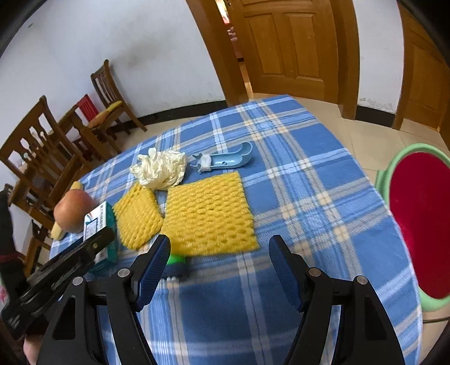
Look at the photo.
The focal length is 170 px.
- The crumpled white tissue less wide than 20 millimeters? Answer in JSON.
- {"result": false}
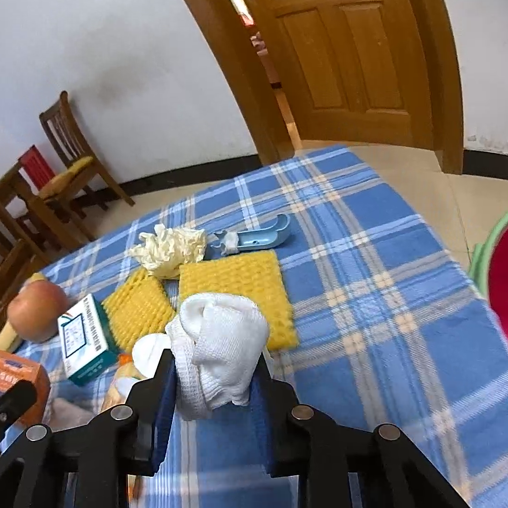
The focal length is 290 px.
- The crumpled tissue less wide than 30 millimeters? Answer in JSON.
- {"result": false}
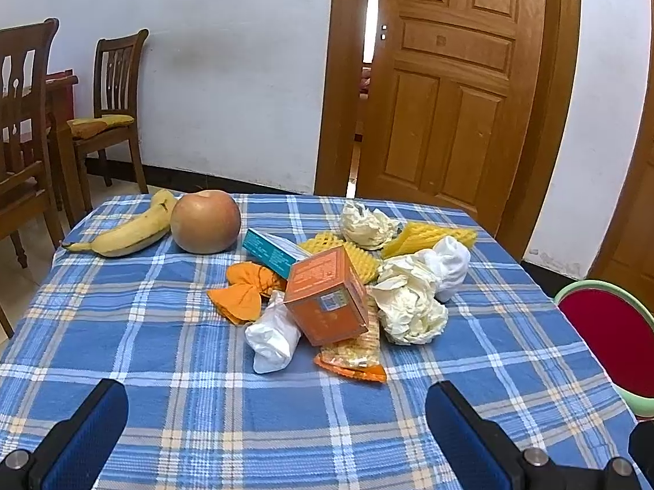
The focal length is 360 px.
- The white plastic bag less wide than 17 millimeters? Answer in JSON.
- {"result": false}
